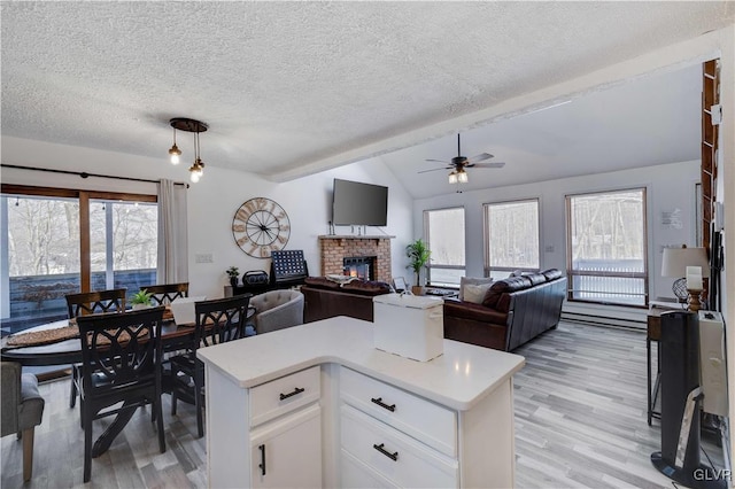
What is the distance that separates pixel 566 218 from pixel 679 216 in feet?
4.85

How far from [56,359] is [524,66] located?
3425 millimetres

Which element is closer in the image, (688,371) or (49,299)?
(688,371)

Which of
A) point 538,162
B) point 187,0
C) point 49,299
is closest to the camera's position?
point 187,0

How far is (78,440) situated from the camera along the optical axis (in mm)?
2414

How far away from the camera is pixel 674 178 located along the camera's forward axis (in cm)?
509

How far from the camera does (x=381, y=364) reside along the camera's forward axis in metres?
1.38

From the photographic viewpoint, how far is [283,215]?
5.81m

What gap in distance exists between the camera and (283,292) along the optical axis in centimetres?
399

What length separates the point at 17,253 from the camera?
3.57 meters

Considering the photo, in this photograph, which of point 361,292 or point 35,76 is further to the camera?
point 361,292

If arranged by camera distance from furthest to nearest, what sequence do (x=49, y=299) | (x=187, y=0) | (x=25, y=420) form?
1. (x=49, y=299)
2. (x=25, y=420)
3. (x=187, y=0)

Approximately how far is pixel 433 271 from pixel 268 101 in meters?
6.27

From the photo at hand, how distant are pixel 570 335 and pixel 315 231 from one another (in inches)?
172

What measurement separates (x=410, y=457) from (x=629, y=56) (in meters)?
2.56

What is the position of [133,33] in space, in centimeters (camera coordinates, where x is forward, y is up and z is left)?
(178, 109, 121)

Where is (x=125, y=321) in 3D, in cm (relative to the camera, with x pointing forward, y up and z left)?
(208, -47, 147)

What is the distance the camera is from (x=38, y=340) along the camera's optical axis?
2.26m

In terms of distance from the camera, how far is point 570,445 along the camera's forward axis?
2244 millimetres

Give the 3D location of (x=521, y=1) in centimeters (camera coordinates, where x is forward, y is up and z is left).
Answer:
(160, 113, -72)

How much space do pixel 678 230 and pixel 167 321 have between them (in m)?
6.64

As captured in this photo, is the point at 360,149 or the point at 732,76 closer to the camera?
the point at 732,76

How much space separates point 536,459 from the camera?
2.12 m
